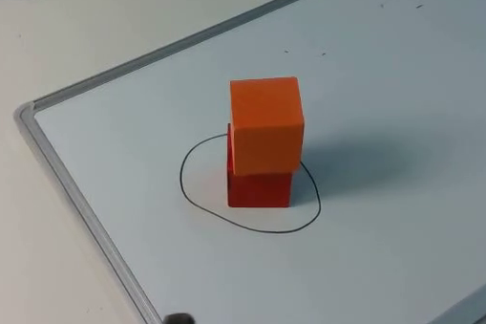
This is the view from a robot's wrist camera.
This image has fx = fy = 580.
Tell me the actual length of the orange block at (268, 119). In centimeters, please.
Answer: Approximately 6.9 cm.
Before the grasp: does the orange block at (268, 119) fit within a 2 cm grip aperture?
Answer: No.
